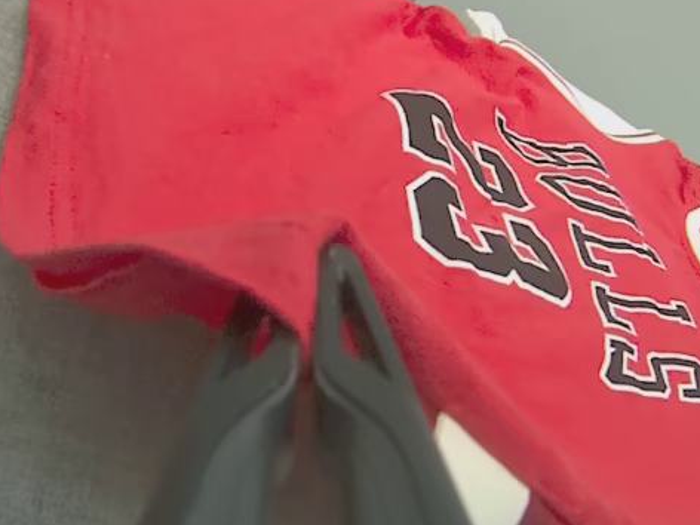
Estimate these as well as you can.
<question>What depth would a depth sensor at the camera report for the spot at pixel column 37, row 367? A rough figure will do. Tell me briefly.</question>
<answer>Estimated at 147 millimeters.</answer>
<question>How much more distant than the spot at pixel column 9, row 329 is the spot at pixel column 42, row 3? A rough figure will do. Answer in a sentence.</question>
<answer>The spot at pixel column 42, row 3 is farther by 53 millimeters.</answer>
<question>How much distance separates the camera from the spot at pixel column 85, row 328? A rough figure will do. Tell me briefly.</question>
<answer>About 159 millimeters from the camera.</answer>
<question>how far apart the spot at pixel column 123, row 109 and the spot at pixel column 100, row 202
A rough figure will do. Tell me briefly.</question>
<answer>roughly 38 millimeters</answer>
<question>what is distance of the spot at pixel column 15, row 353 to the camera
A rough figure will do. Tell me briefly.</question>
<answer>Roughly 146 millimeters.</answer>
<question>The spot at pixel column 123, row 109 is less than 400 millimeters from camera, true? (yes/no)</question>
<answer>Yes.</answer>
<question>distance from camera to the spot at pixel column 100, row 202? A rough figure will do. Answer in a sentence.</question>
<answer>It's 169 millimeters away.</answer>
